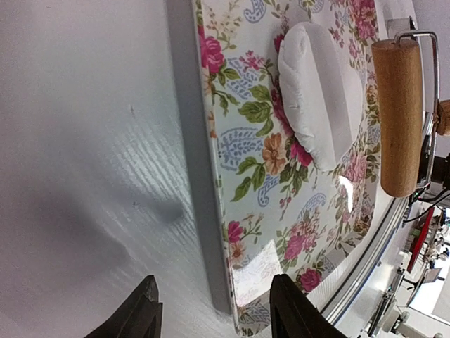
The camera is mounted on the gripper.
<question>If the arm reached for the image centre instead of the wooden rolling pin at pixel [397, 63], which way would it need to shift to reach the wooden rolling pin at pixel [397, 63], left or right?</question>
<answer>Right.</answer>
<question>If the image were mistakenly rotated 180 degrees, which side of centre would the tray at pixel [294, 218] land on, left or right?</question>
<answer>Left.</answer>
